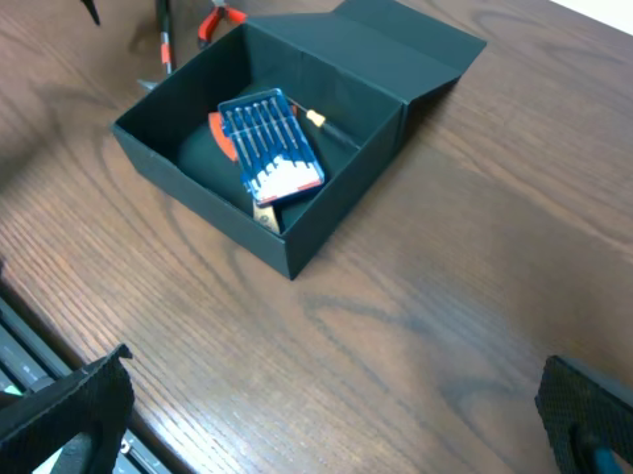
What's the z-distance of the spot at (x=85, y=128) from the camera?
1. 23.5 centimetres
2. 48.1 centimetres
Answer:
2.
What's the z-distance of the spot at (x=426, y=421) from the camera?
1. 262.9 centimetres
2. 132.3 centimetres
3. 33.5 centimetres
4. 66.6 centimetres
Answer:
3.
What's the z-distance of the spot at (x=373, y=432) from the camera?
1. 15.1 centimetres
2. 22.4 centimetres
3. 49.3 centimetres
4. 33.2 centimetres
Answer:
4.
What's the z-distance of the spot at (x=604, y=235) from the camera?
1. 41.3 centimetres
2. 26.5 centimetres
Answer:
1.
